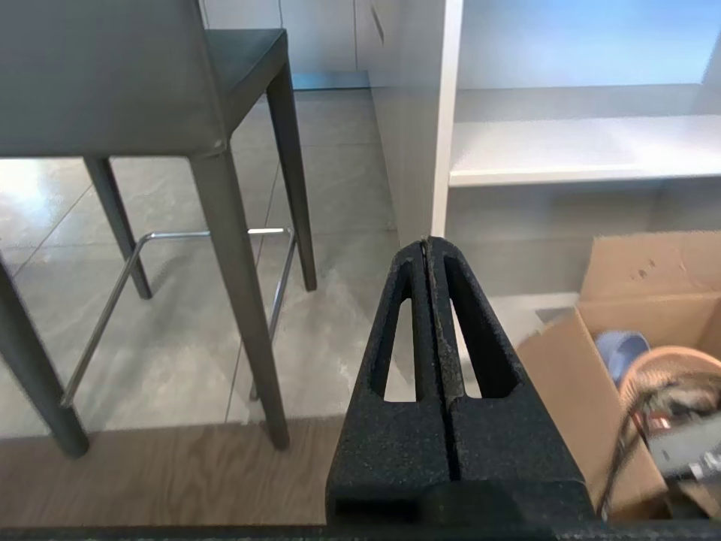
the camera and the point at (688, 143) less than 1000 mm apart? yes
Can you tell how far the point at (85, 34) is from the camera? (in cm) 45.5 cm
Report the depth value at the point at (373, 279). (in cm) 119.2 cm
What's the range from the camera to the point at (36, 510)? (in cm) 78.2 cm
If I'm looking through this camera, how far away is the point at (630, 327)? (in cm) 79.4 cm
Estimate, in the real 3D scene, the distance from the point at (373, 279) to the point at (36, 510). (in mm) 770 mm
